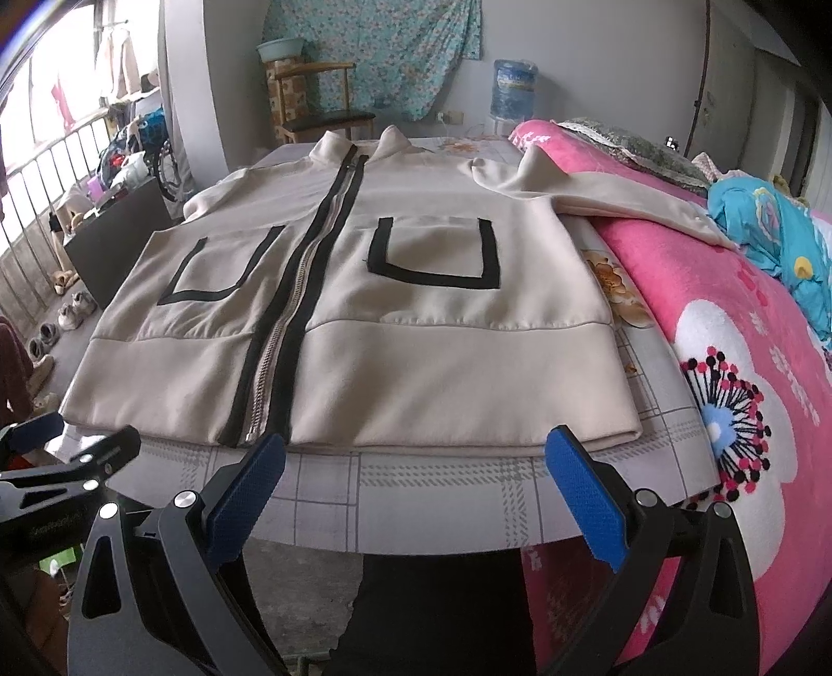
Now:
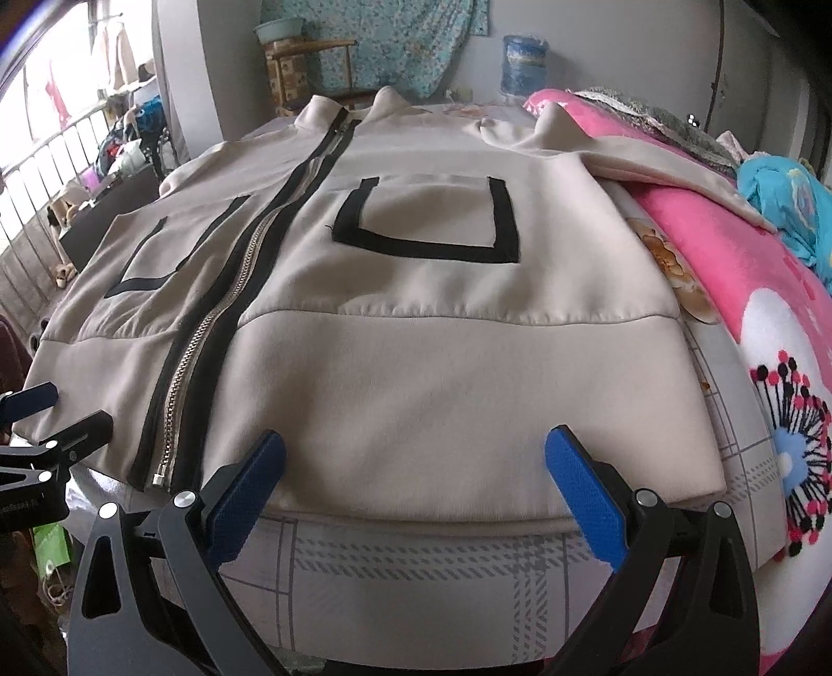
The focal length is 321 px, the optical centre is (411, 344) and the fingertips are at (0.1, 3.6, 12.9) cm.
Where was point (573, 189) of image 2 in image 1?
[544, 228]
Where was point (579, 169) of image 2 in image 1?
[549, 212]
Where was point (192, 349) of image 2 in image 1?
[272, 346]
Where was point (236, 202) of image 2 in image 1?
[274, 231]
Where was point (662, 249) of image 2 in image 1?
[611, 274]
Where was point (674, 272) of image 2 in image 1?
[618, 291]
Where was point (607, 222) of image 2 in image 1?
[566, 256]
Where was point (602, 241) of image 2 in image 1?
[560, 271]
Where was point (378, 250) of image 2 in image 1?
[402, 280]
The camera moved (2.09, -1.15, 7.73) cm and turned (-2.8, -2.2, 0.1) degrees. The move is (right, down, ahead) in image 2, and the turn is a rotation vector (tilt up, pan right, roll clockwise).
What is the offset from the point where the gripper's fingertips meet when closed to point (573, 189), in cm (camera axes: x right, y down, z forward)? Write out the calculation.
Match in image 1: (544, 228)
Lens distortion: too large to triangulate
Estimated depth ≈ 20.8 cm
Right of the camera ≈ 12.8 cm
Down from the camera ≈ -12.3 cm
Offset = (right, down, depth) - fingertips = (12.8, -12.3, 20.8) - (0.1, 3.6, 12.9) = (12.7, -15.9, 7.9) cm
Is that point where the fingertips would close? no
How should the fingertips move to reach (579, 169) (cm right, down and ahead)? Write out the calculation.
Match in image 1: (549, 212)
Lens distortion: too large to triangulate
Estimated depth ≈ 21.1 cm
Right of the camera ≈ 14.0 cm
Down from the camera ≈ -14.5 cm
Offset = (right, down, depth) - fingertips = (14.0, -14.5, 21.1) - (0.1, 3.6, 12.9) = (13.9, -18.1, 8.2) cm
Is that point where the fingertips would close? no
